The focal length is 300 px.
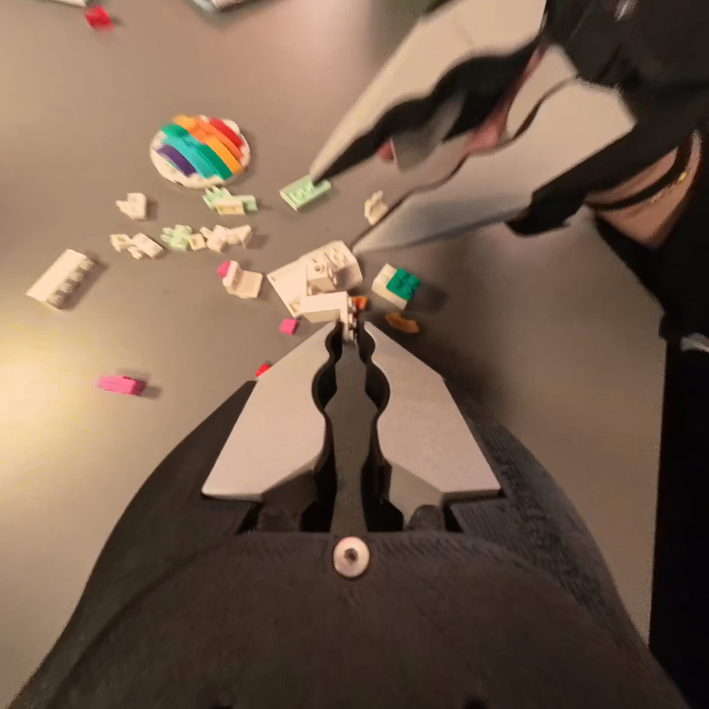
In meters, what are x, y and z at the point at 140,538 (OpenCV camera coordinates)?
(-0.040, 0.035, 0.056)

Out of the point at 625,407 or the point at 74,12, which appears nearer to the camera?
the point at 625,407

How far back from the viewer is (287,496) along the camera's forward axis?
2.58 inches

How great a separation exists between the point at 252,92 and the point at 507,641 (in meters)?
0.333

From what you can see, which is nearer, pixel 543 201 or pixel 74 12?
pixel 543 201

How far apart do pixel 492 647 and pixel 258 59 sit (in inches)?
14.67

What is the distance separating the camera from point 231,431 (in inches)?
3.07

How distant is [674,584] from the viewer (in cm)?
15.0

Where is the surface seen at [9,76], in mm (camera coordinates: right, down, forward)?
(-249, -200, 215)

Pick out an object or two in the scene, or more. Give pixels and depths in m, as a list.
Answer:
- white lego chunk (320, 282): 0.172 m
- rainbow disc (199, 151): 0.194 m
- teal-topped white brick (397, 286): 0.175 m

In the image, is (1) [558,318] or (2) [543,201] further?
(1) [558,318]

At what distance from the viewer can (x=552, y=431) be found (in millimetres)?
170

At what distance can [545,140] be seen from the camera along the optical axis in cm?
10.3

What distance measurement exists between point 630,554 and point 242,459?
0.200 meters

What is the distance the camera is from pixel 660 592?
0.149 m

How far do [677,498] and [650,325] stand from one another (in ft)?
0.356

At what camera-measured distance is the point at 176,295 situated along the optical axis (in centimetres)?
17.3

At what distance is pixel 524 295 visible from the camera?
200 mm
